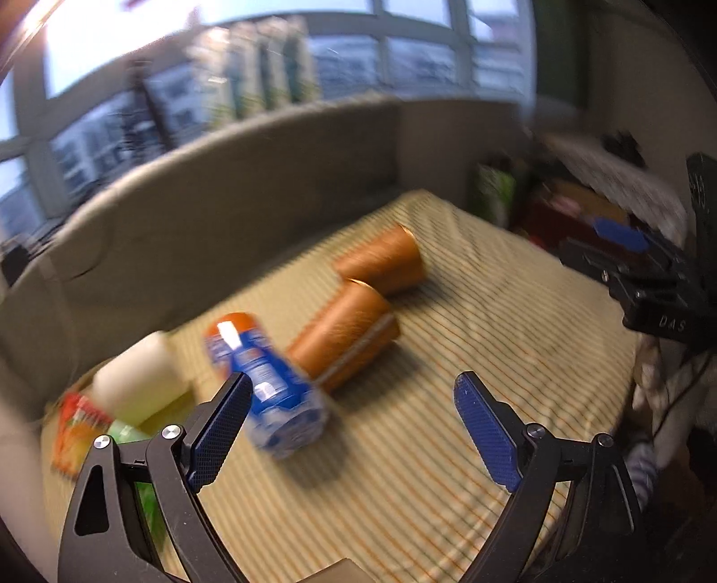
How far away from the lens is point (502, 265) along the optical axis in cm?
32.0

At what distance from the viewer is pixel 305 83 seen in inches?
17.18

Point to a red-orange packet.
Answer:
(78, 425)

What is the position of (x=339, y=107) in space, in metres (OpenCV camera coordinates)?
(-0.022, -0.296, 0.356)

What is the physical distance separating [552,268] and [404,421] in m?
0.279

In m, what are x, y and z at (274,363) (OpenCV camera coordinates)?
(-0.060, 0.050, 0.200)

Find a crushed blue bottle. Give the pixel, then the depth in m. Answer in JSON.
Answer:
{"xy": [268, 381], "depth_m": 0.183}

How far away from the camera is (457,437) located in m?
0.188

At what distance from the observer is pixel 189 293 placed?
350 millimetres

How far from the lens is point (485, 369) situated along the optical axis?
0.227 m

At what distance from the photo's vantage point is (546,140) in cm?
71.9

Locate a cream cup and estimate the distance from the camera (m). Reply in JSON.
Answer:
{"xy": [134, 381], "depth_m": 0.191}

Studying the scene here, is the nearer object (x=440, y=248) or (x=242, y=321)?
(x=242, y=321)

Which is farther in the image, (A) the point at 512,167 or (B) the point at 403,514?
(A) the point at 512,167

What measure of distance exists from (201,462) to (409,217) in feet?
1.358

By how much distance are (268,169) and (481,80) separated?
177.5cm

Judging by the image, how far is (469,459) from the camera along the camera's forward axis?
17.3cm

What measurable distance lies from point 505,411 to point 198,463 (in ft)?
0.319

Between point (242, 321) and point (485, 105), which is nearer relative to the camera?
point (242, 321)

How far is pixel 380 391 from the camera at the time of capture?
230 mm
